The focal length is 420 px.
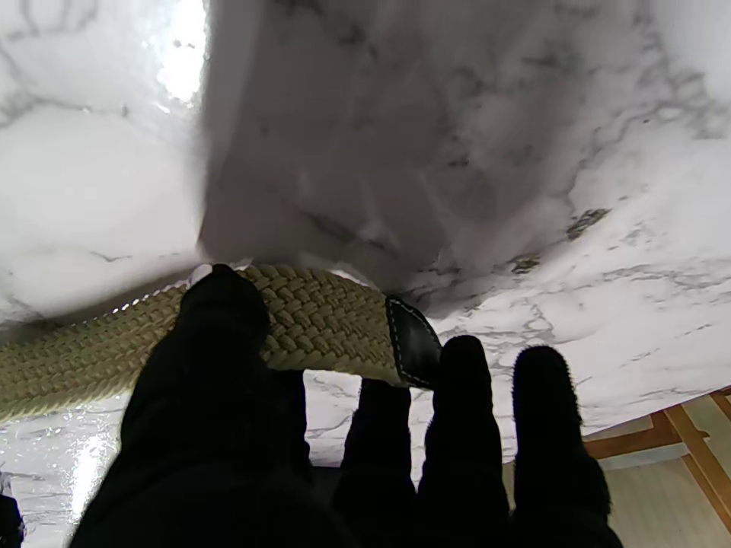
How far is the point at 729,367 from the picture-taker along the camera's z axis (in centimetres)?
26.7

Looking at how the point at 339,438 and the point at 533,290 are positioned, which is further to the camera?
the point at 339,438

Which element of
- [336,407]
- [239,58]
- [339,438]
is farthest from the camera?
[339,438]

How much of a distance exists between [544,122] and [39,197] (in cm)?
12.3

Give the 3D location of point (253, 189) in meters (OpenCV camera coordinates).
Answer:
(-0.029, -0.021, 0.107)

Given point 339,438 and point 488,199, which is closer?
point 488,199

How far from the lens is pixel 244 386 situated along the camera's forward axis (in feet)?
0.22

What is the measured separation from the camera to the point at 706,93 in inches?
3.92

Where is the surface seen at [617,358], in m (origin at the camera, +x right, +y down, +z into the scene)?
(0.143, 0.048, 0.231)

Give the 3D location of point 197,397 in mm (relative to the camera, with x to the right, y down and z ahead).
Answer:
(-26, 19, 63)

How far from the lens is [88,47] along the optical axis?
0.08 metres

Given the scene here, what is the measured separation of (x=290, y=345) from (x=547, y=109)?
0.276 feet

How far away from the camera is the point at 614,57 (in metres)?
0.09

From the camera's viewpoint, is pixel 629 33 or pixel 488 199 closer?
pixel 629 33

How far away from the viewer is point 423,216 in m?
0.12

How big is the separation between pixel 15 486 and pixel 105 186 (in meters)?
0.33

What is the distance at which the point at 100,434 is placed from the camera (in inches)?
9.15

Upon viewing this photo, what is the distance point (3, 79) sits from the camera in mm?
79

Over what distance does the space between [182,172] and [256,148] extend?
0.02 meters

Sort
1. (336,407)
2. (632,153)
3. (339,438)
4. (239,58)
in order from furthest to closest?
(339,438), (336,407), (632,153), (239,58)

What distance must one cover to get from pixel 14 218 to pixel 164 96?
2.21 inches

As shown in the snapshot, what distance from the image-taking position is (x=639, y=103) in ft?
0.33

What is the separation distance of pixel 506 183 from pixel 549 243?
0.119 ft
